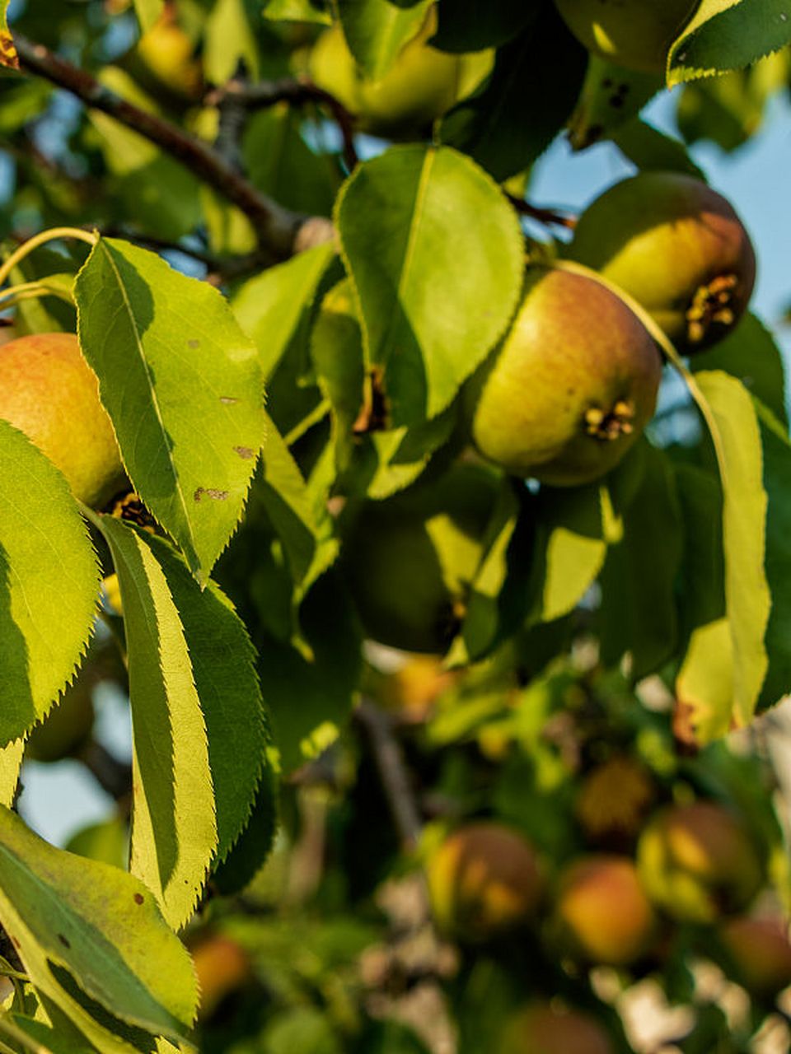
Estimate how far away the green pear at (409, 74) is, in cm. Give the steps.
Edges: (307, 67), (492, 67)
Real size ≈ 4.6 cm
Size in pixels = 492 − 307 = 185 px
Focal length ≈ 3260 px
Distance from the camera = focal length × real size / size in pixels = 3260 × 4.6 / 185 = 81.1 cm
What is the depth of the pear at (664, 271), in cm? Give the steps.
Edges: (604, 191), (745, 313)
Real size ≈ 4.3 cm
Size in pixels = √((745 − 604)² + (313 − 191)²) = 186 px
Distance from the camera = focal length × real size / size in pixels = 3260 × 4.3 / 186 = 75.4 cm
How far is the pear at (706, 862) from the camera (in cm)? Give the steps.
Edges: (636, 862), (759, 862)
Real size ≈ 4.1 cm
Size in pixels = 759 − 636 = 123 px
Distance from the camera = focal length × real size / size in pixels = 3260 × 4.1 / 123 = 108.7 cm
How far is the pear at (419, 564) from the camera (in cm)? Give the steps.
Edges: (464, 460), (410, 652)
Real size ≈ 4.7 cm
Size in pixels = √((464 − 410)² + (652 − 460)²) = 199 px
Distance from the camera = focal length × real size / size in pixels = 3260 × 4.7 / 199 = 77.0 cm
